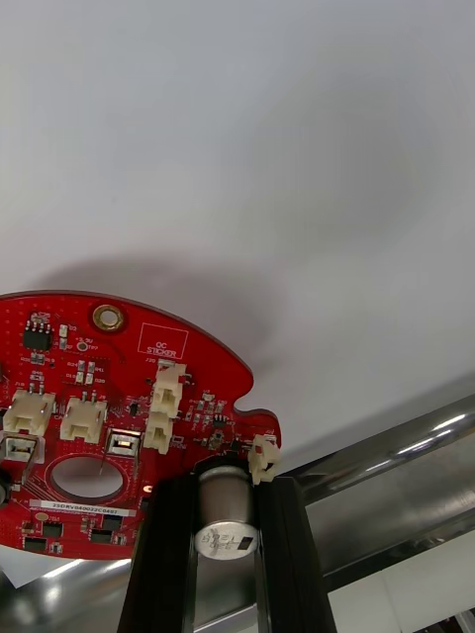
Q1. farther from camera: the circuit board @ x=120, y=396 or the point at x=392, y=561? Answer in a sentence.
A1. Between the point at x=392, y=561 and the circuit board @ x=120, y=396, the one that lies farther from the camera is the point at x=392, y=561.

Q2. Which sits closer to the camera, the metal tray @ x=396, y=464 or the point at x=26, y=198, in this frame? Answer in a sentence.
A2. In the depth comparison of the metal tray @ x=396, y=464 and the point at x=26, y=198, the closer one is the point at x=26, y=198.

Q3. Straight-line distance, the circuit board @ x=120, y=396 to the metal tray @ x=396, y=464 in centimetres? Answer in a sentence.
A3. The vector from the circuit board @ x=120, y=396 to the metal tray @ x=396, y=464 has a length of 10 centimeters.

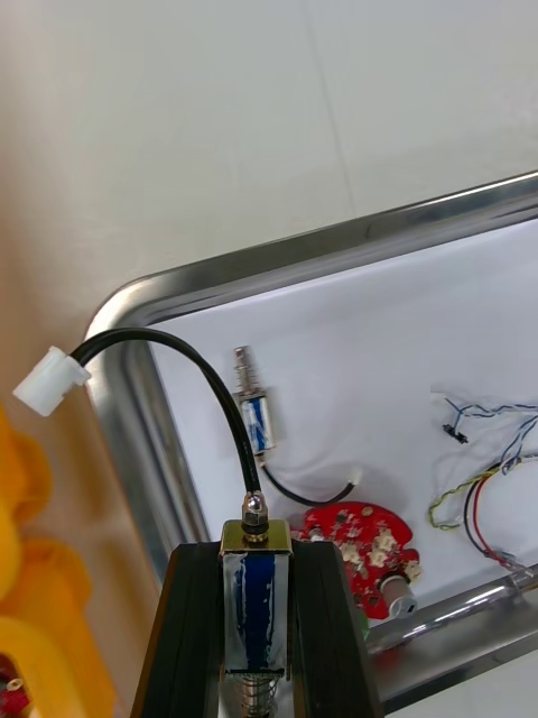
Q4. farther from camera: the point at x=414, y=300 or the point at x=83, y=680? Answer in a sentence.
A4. Between the point at x=83, y=680 and the point at x=414, y=300, the one that lies farther from the camera is the point at x=414, y=300.

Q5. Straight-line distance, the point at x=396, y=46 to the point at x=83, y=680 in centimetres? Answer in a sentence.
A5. The vector from the point at x=396, y=46 to the point at x=83, y=680 has a length of 33 centimeters.

